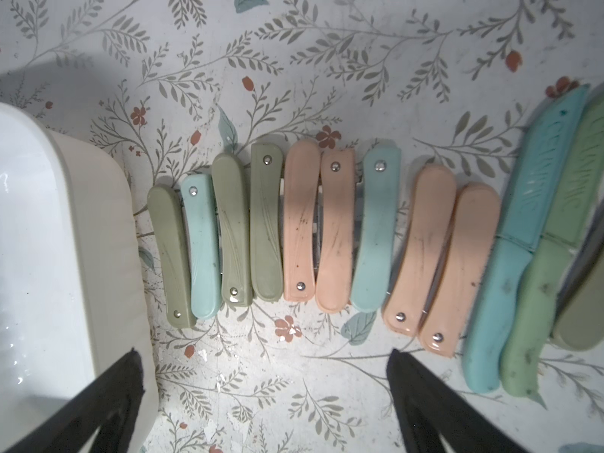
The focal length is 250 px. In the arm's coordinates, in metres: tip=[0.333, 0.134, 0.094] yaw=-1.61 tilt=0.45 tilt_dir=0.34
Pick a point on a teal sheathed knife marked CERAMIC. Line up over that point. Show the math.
Teal sheathed knife marked CERAMIC: at (539, 165)
Where the gripper would land: (291, 297)
Error right in the picture ~ 0.139 m
Error up in the picture ~ 0.080 m
Picture right, in the arm's axes = (cos(yaw), sin(yaw)) = (cos(-1.61), sin(-1.61)) = (-0.039, -0.999)
Picture up, in the arm's axes = (-sin(yaw), cos(yaw)) = (0.999, -0.039)
Move = error right * picture right + error up * picture up = 0.139 * (-0.039, -0.999) + 0.080 * (0.999, -0.039) = (0.074, -0.142) m
New position = tip + move = (0.333, 0.134) + (0.074, -0.142) = (0.407, -0.008) m
Length of the move = sqrt(0.074**2 + (-0.142)**2) = 0.160 m
Lined up before moving (within 0.02 m)? 0.160 >= 0.02, so no
